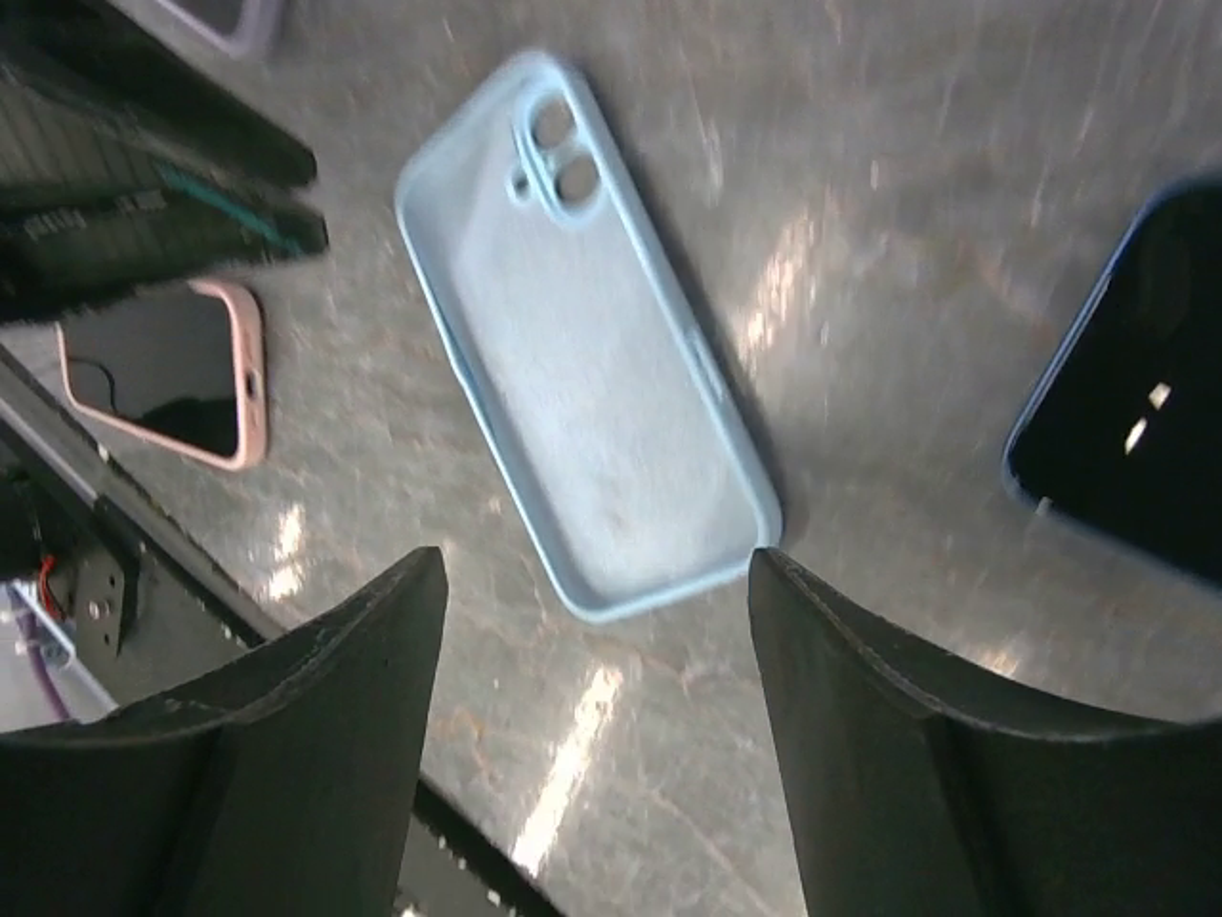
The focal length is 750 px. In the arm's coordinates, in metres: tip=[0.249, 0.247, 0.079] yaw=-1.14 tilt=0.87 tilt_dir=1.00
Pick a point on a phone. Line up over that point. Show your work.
Phone: pixel (163, 363)
Where the gripper would land: (729, 501)
Offset right in the image ≈ -0.261 m
Offset up in the image ≈ 0.034 m
Image right, in the arm's axes = (cos(yaw), sin(yaw)) = (cos(-1.14), sin(-1.14)) = (0.418, -0.909)
Image up, in the arm's axes = (-sin(yaw), cos(yaw)) = (0.909, 0.418)
Move = offset right × image right + offset up × image up = -0.261 × (0.418, -0.909) + 0.034 × (0.909, 0.418) = (-0.078, 0.251) m
New position = tip + move = (0.249, 0.247) + (-0.078, 0.251) = (0.171, 0.498) m
Distance to move = √((-0.078)² + 0.251²) = 0.263 m
Lined up before moving (within 0.02 m)? 0.263 ≥ 0.02, so no
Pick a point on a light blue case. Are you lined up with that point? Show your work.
Light blue case: pixel (587, 371)
Where the gripper would land: (729, 501)
Offset right in the image ≈ -0.046 m
Offset up in the image ≈ 0.034 m
Image right, in the arm's axes = (cos(yaw), sin(yaw)) = (cos(-1.14), sin(-1.14)) = (0.418, -0.909)
Image up, in the arm's axes = (-sin(yaw), cos(yaw)) = (0.909, 0.418)
Move = offset right × image right + offset up × image up = -0.046 × (0.418, -0.909) + 0.034 × (0.909, 0.418) = (0.012, 0.056) m
New position = tip + move = (0.249, 0.247) + (0.012, 0.056) = (0.261, 0.303) m
Distance to move = √(0.012² + 0.056²) = 0.057 m
Lined up (within 0.02 m)? 0.057 ≥ 0.02, so no
